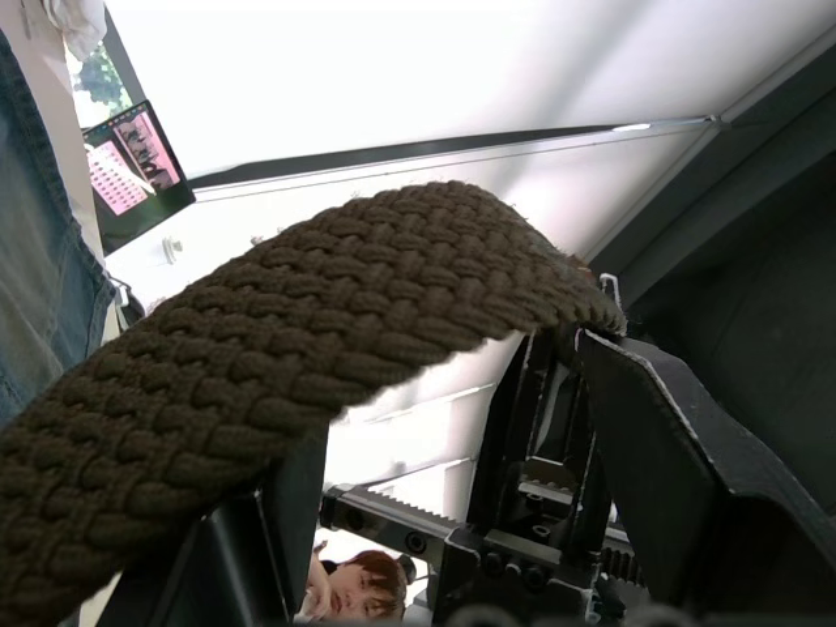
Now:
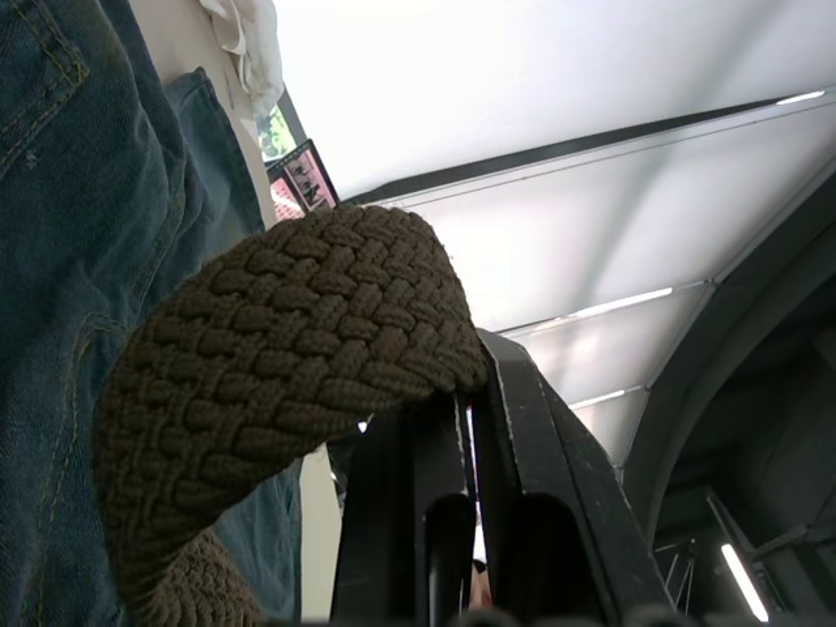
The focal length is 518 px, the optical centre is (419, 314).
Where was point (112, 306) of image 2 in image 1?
out of view
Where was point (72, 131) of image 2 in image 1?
out of view
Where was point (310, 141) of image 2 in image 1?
[147, 103]
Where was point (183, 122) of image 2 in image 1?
out of view
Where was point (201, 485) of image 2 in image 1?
on the gripper
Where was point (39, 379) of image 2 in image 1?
out of view
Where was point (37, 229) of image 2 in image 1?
out of view
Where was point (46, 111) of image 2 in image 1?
out of view
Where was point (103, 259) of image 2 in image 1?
out of view
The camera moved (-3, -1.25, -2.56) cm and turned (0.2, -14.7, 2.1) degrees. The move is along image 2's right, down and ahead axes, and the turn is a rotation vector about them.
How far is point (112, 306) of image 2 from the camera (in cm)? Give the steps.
In image 1: out of view, so can't triangulate
Depth by eye ≈ 21.4 cm
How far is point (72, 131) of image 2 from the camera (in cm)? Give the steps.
In image 1: out of view, so can't triangulate
Depth by eye ≈ 19.0 cm
